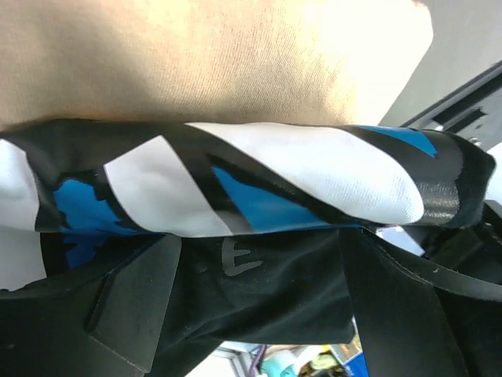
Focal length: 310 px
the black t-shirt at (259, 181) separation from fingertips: 70 millimeters
